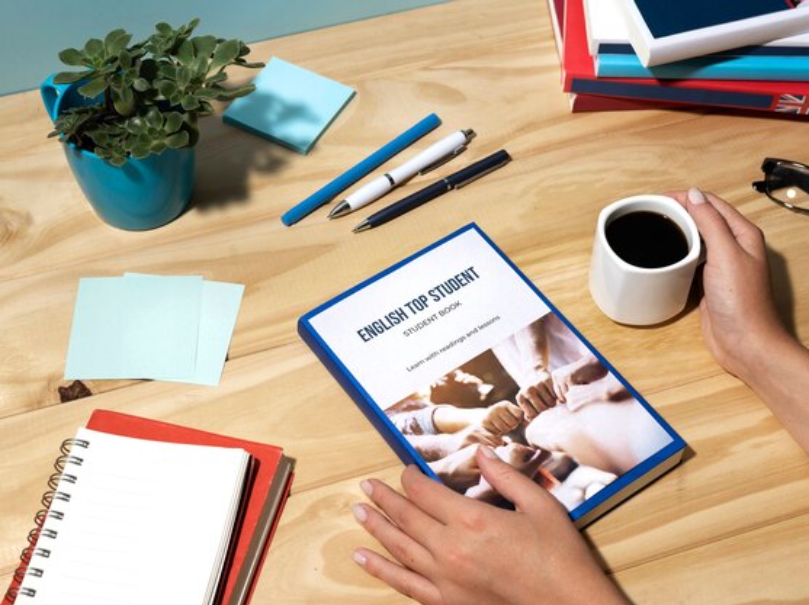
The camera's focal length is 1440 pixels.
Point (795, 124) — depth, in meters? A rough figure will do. 1.17 meters
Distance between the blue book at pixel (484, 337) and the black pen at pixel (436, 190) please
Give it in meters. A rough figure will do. 0.15 meters
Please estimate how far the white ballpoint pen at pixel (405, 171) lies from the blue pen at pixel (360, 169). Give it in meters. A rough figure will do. 0.04 meters
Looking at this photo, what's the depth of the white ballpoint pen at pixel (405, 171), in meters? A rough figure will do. 1.12 meters
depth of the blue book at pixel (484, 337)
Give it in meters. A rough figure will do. 1.03 meters
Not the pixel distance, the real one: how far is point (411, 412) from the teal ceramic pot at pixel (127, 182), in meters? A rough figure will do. 0.27 meters
